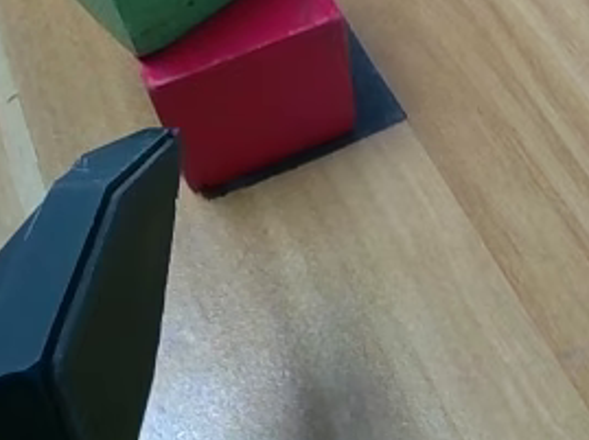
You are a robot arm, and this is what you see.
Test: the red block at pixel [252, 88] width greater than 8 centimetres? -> no
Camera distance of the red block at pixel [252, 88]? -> 16.9 centimetres
